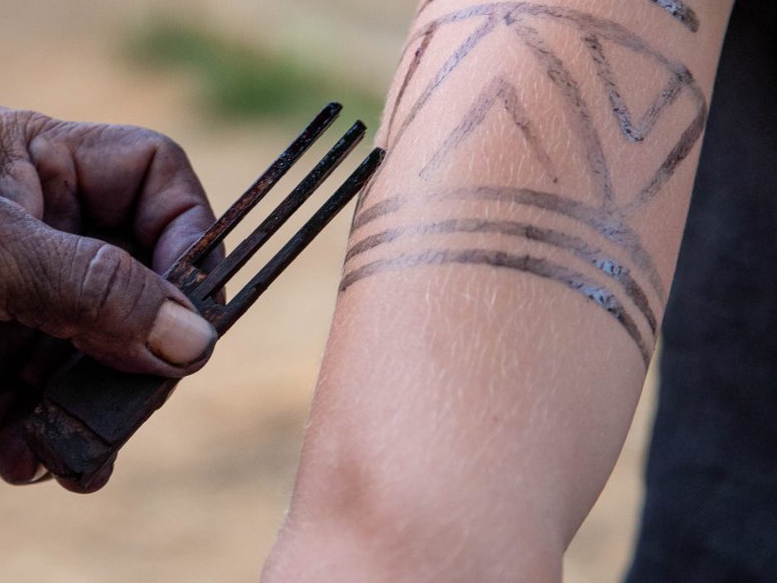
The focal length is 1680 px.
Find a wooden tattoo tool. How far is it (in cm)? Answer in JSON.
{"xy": [132, 400], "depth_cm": 47.1}
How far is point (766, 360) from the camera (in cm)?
59.0
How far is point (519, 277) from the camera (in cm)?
43.2
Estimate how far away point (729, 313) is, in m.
0.597
